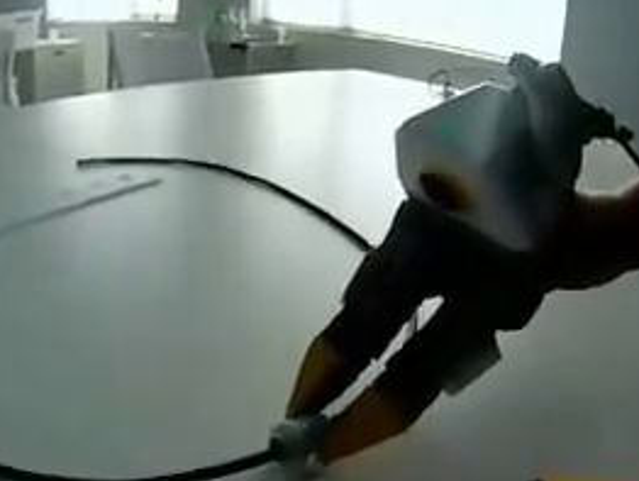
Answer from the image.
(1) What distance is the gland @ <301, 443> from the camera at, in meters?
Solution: 0.229
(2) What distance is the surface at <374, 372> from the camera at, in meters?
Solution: 0.313
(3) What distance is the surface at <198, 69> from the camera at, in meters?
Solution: 1.981
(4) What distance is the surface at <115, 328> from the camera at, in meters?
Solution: 0.320
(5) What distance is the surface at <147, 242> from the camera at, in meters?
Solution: 0.441
